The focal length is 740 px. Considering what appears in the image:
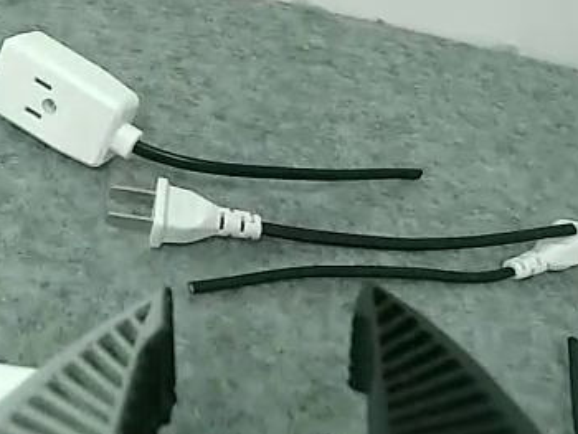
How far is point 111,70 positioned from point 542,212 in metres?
0.198

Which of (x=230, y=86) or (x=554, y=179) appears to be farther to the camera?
(x=554, y=179)

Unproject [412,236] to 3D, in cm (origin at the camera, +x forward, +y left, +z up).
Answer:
(29.9, -4.9, -0.8)

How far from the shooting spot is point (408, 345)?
114 mm

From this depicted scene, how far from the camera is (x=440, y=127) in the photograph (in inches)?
14.06

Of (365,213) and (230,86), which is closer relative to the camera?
(365,213)

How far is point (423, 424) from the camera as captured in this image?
9.7cm

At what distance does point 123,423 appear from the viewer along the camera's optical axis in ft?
0.312

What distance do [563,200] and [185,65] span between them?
0.183 metres

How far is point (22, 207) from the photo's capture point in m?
0.249

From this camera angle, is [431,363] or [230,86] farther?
[230,86]

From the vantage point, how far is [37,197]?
10.00 inches

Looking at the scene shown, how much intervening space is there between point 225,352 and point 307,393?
2.9 centimetres

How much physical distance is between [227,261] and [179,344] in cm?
3.9

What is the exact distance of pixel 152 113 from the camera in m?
0.302

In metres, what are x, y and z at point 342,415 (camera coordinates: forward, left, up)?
(0.233, -0.016, -0.061)

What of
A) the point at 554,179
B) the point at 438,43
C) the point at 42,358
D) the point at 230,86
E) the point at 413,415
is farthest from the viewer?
the point at 438,43

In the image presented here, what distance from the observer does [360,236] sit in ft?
0.933

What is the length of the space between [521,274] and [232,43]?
0.168m

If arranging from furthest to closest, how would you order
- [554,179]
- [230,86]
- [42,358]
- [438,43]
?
[438,43], [554,179], [230,86], [42,358]

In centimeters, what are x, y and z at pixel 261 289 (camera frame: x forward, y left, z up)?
(25.7, 0.9, -2.5)

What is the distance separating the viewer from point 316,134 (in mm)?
325

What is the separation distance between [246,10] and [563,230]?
18.6 centimetres
